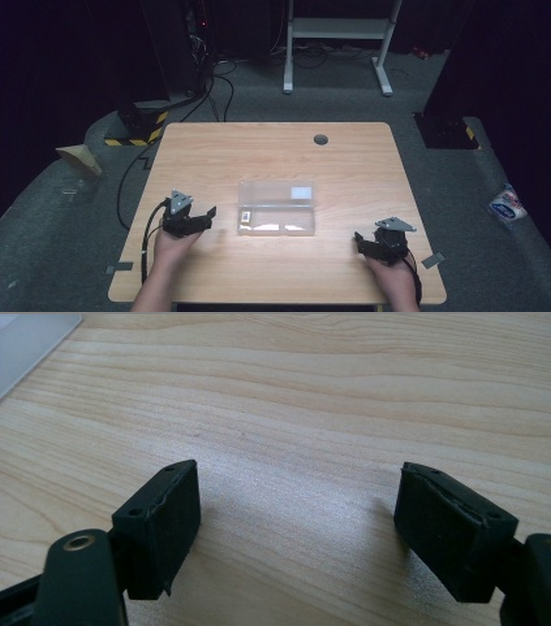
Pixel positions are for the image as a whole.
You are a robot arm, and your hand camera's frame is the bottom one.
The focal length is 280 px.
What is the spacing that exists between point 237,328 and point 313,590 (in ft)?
0.45

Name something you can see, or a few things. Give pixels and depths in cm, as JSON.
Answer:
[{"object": "box", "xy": [26, 340], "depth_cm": 14.9}]

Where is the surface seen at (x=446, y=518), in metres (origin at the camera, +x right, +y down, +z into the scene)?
(0.042, 0.012, 0.069)

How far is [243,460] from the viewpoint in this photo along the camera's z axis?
0.381ft

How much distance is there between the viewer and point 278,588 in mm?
94

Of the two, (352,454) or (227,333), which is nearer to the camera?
(352,454)

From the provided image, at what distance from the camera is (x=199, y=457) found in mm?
117

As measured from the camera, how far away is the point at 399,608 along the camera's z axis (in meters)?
0.09

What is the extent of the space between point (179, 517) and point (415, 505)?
67 millimetres

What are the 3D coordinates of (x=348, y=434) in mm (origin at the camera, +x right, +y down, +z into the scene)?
(32, -15, 123)

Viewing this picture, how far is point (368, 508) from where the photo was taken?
107 mm

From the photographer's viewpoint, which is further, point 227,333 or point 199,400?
point 227,333

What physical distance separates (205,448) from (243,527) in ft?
0.12

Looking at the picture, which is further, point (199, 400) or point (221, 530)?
point (199, 400)

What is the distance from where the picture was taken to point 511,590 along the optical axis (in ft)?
0.20

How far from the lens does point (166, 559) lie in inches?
2.68

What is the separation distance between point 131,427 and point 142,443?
0.01 meters

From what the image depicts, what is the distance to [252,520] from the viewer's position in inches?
4.11
